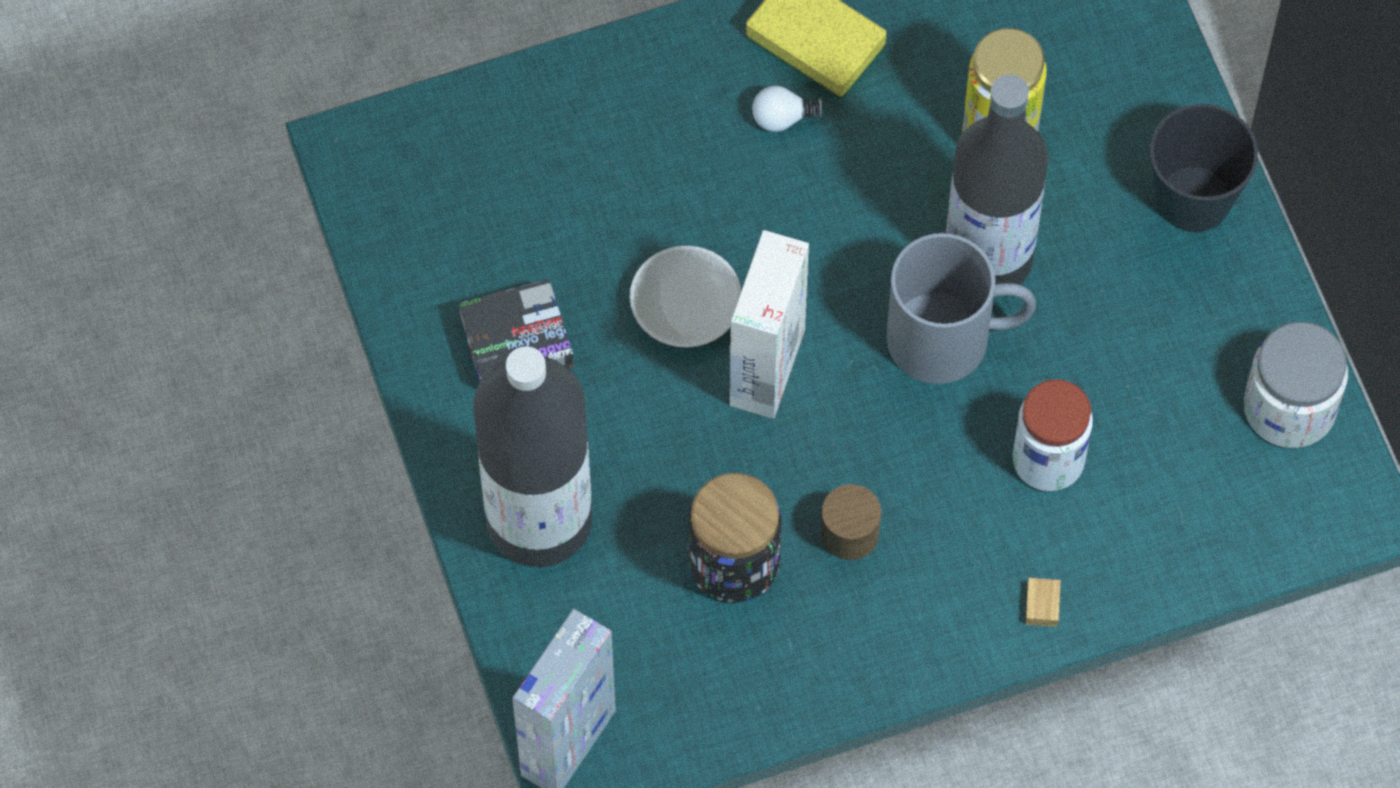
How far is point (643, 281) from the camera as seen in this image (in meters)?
3.923

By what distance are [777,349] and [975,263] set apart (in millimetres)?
199

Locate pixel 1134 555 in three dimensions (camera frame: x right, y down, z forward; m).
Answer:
(0.359, 0.134, 3.836)

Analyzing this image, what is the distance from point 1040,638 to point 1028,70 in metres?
0.472

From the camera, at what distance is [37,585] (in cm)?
455.2

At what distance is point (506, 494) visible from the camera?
370.2 cm

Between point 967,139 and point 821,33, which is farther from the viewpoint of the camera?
point 821,33

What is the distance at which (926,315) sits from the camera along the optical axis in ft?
12.861

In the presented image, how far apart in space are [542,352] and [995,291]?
382 mm

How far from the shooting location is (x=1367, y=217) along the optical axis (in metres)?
4.440

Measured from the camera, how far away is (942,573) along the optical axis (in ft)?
12.565

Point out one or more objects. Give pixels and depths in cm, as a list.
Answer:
- cup (1201, 165): 397.3 cm
- bulb (782, 108): 396.4 cm

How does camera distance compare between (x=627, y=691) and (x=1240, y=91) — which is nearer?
(x=627, y=691)

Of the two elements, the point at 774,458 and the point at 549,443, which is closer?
the point at 549,443

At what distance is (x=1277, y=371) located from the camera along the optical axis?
149.52 inches

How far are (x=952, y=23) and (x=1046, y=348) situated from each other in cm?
31.9

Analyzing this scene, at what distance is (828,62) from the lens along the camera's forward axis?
3.990 meters

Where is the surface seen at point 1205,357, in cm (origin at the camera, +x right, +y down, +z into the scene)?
(42.6, -3.1, 390.9)
